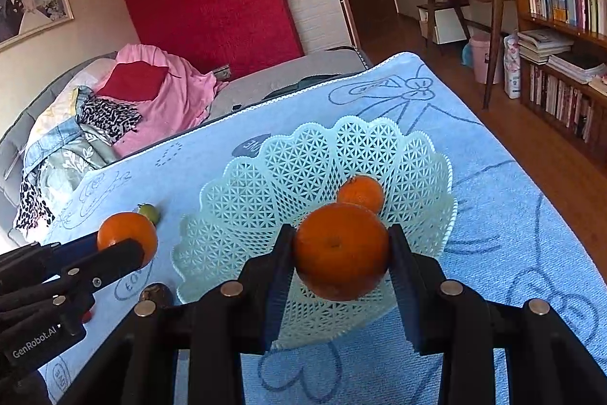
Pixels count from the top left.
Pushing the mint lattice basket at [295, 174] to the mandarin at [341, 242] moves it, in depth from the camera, closer
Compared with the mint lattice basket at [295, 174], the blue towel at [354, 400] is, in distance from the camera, closer.
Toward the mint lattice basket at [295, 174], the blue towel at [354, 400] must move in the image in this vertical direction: up.
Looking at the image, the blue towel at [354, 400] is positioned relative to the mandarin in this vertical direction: down.
